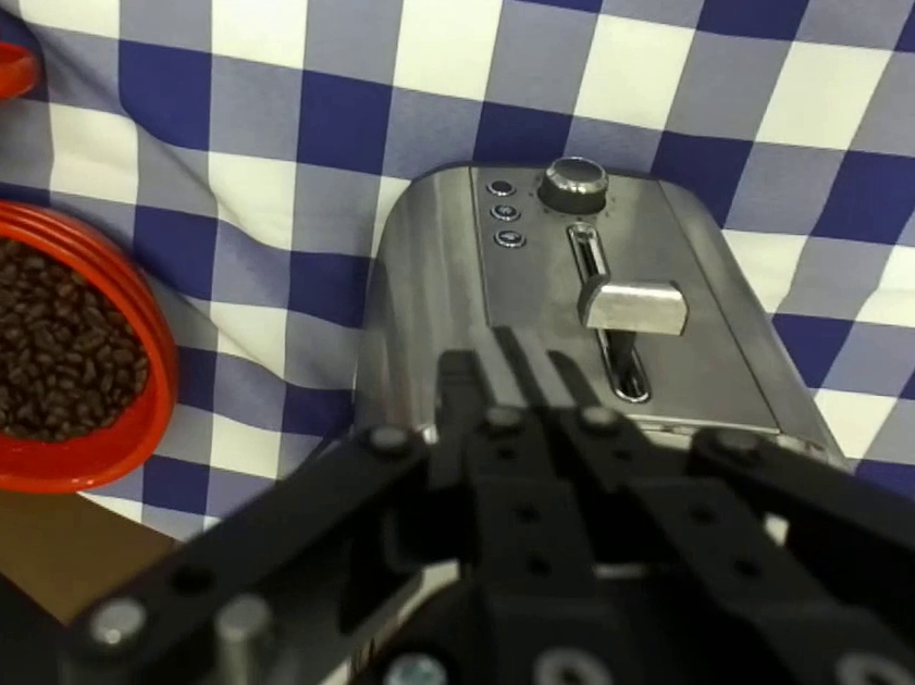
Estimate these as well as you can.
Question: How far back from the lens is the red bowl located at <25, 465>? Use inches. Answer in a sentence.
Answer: From where the picture was taken, the red bowl located at <25, 465> is about 16.4 inches away.

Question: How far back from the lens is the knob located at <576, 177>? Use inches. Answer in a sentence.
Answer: From where the picture was taken, the knob located at <576, 177> is about 12.5 inches away.

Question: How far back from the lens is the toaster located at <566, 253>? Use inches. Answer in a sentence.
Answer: From where the picture was taken, the toaster located at <566, 253> is about 11.7 inches away.

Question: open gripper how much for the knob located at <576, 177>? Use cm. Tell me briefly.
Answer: The knob located at <576, 177> measures 2.6 centimeters across.

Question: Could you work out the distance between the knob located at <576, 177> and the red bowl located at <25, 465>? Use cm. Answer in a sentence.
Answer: The distance of the knob located at <576, 177> from the red bowl located at <25, 465> is about 31.0 centimeters.

